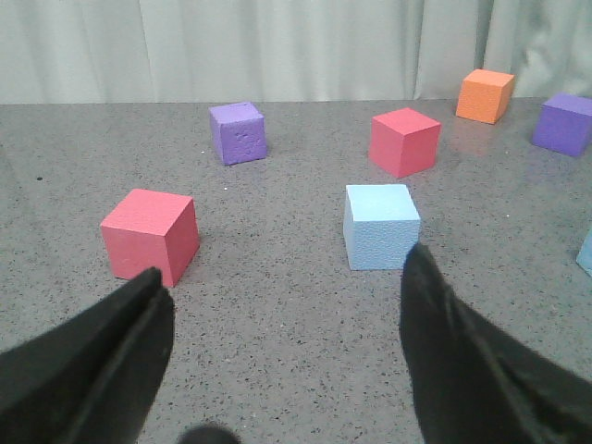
What's the 3D distance the surface at <93, 75> to the surface at <43, 221>? About 34.6 centimetres
Along the viewing direction, how far away is the surface at <93, 75>? About 74.8 centimetres
Which object lies further away from the lens, the surface at <51, 126> or the surface at <439, 194>? The surface at <51, 126>
Is the surface at <115, 326> nearer to the camera than the surface at <219, 94>, or the other way round? The surface at <115, 326>
What's the distance from my viewpoint to the surface at <38, 240>? About 46.7 centimetres
From where this photo was taken, how far away is the surface at <43, 221>? About 49.4 centimetres
Between the surface at <219, 94> and the surface at <51, 126>, what's the distance? About 26.3 centimetres
